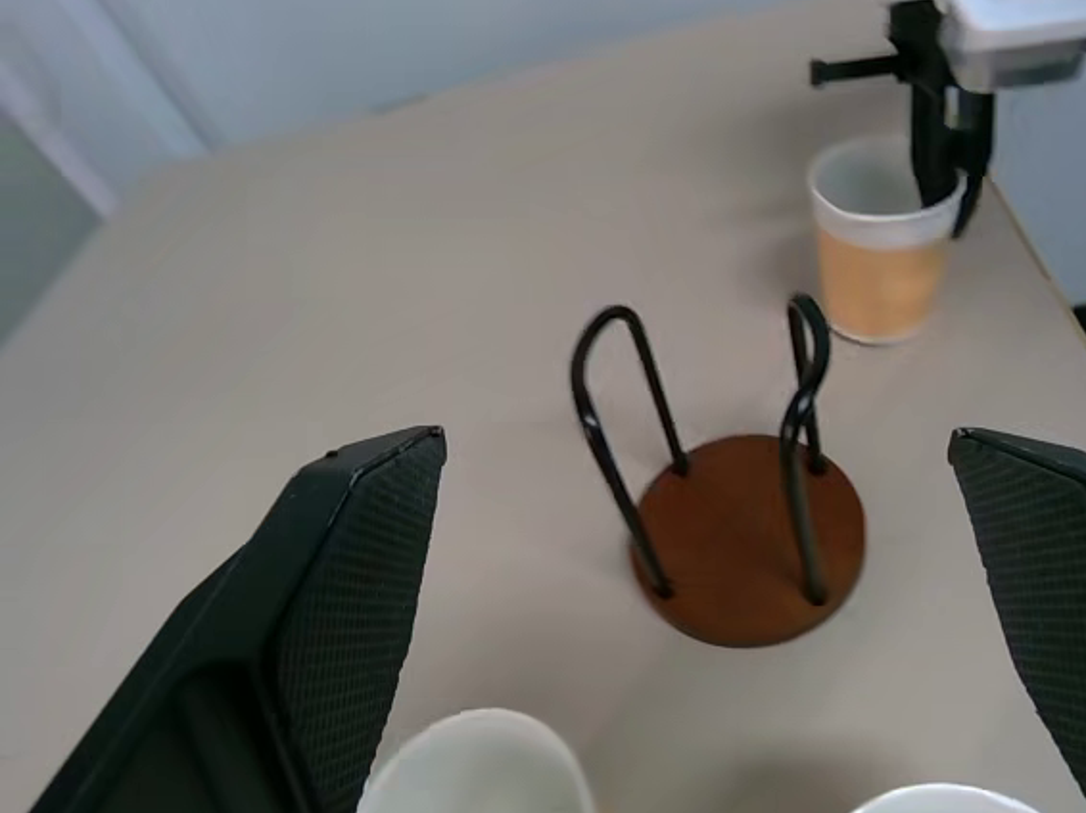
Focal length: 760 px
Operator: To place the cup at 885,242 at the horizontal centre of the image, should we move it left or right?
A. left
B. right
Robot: A.
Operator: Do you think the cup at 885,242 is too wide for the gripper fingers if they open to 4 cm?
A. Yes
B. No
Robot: A.
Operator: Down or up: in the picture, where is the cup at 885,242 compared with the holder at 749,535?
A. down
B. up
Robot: B.
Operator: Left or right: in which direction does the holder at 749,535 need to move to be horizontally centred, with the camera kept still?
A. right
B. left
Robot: B.
